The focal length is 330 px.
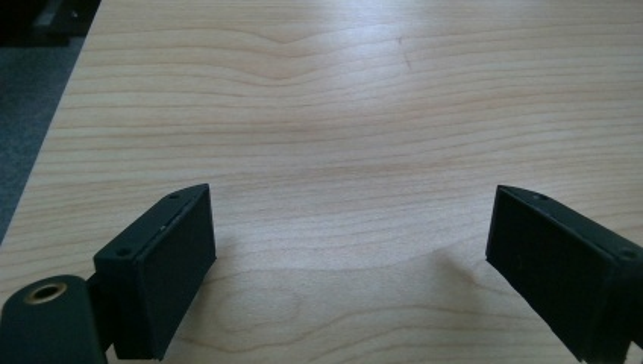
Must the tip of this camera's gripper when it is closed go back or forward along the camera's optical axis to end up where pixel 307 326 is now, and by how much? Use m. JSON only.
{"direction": "back", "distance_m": 0.019}

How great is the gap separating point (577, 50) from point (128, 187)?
214 mm

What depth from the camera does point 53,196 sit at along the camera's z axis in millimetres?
111

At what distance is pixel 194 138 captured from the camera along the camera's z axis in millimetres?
126

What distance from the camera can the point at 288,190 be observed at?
0.117 meters

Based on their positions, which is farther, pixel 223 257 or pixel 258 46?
pixel 258 46

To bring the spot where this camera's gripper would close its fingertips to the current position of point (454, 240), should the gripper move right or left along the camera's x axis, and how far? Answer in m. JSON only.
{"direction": "right", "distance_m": 0.035}

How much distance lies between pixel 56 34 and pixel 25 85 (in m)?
0.244

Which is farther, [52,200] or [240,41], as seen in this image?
[240,41]

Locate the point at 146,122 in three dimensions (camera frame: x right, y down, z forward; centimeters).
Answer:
(-6.9, -2.4, 12.9)

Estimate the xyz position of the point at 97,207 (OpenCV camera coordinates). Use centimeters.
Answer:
(-7.6, 0.8, 11.0)

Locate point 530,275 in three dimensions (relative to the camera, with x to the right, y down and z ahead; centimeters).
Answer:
(5.0, 2.2, 7.8)

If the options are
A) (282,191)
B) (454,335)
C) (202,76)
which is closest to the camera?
(454,335)

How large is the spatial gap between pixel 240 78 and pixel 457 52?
104mm

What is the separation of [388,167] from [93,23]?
0.513ft

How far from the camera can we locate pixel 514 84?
0.492 ft

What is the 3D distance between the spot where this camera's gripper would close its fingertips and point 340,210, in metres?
0.004

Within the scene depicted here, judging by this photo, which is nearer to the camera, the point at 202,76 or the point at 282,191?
the point at 282,191

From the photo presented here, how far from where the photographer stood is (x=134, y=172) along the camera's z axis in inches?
4.62

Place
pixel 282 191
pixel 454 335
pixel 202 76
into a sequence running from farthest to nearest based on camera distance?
pixel 202 76 → pixel 282 191 → pixel 454 335

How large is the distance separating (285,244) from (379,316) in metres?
0.036

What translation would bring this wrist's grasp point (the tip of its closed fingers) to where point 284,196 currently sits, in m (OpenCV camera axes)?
(-0.023, -0.002, 0.002)

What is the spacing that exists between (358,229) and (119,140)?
0.313 ft

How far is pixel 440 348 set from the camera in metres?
0.094

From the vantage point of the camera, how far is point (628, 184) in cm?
12.7

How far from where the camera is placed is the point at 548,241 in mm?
72

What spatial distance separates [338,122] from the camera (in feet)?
0.438
